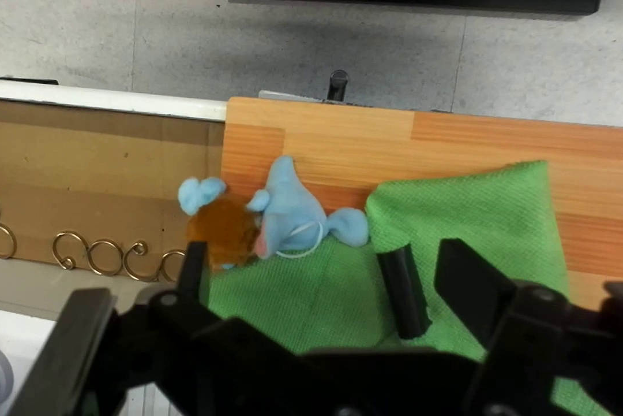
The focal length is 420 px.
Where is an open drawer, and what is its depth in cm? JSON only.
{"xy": [77, 156], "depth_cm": 39.2}
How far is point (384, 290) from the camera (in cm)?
23.5
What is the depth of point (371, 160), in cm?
25.1
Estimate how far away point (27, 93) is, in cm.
31.1
